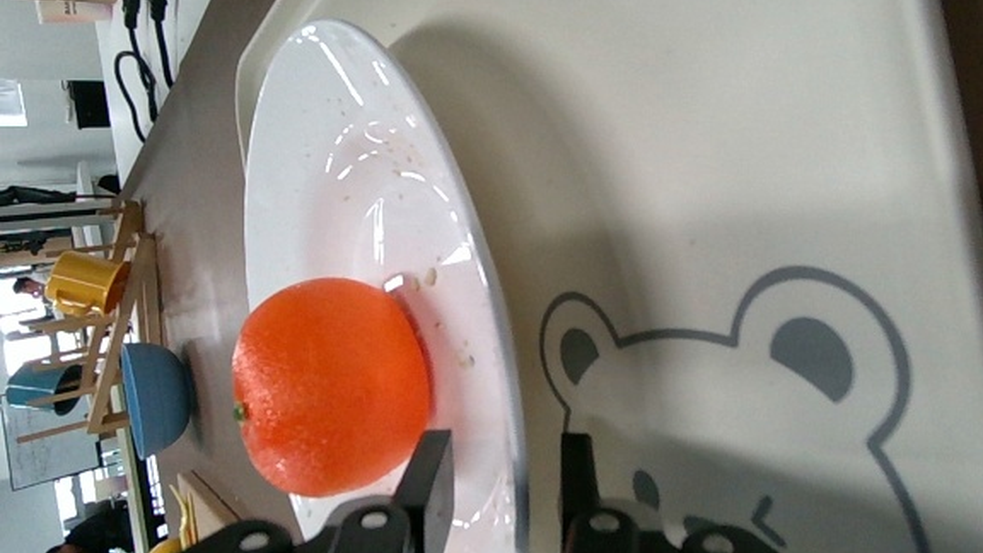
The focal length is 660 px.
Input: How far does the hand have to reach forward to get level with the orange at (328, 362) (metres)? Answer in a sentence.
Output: The approach-axis offset between the TCP and the orange at (328, 362) is 0.05 metres.
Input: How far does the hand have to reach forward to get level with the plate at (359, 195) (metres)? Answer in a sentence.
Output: The approach-axis offset between the TCP and the plate at (359, 195) is 0.10 metres.
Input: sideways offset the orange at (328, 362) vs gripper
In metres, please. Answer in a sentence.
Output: Seen from the wrist camera, the orange at (328, 362) is offset from the fingertips by 0.06 metres to the left.
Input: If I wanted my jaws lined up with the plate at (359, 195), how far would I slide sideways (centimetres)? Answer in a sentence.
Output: The lateral move that lines the hand up with the plate at (359, 195) is 6 centimetres to the left.
